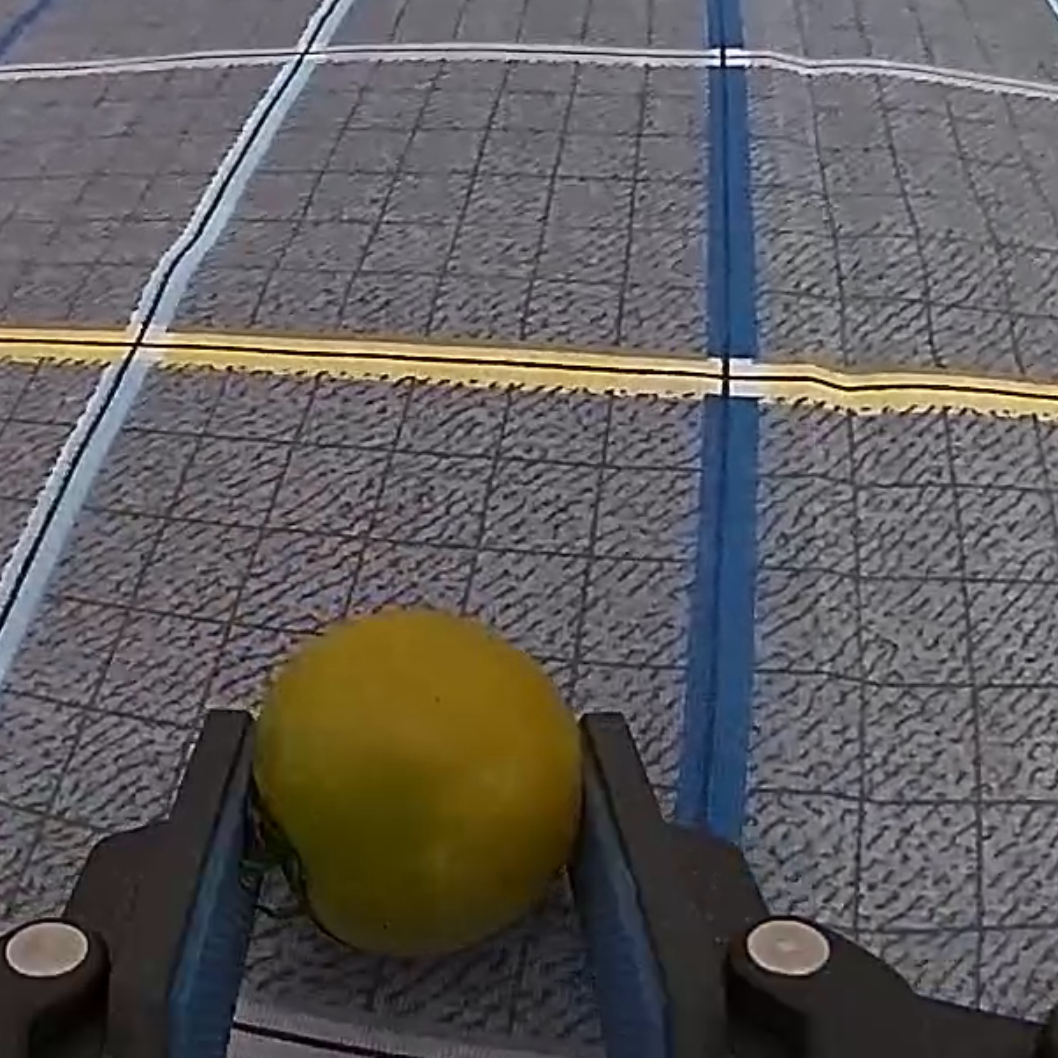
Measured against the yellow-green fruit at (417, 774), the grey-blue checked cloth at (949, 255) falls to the right in the image.
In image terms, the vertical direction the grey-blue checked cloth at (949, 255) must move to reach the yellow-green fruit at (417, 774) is down.
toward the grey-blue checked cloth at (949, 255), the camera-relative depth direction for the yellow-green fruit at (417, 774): farther
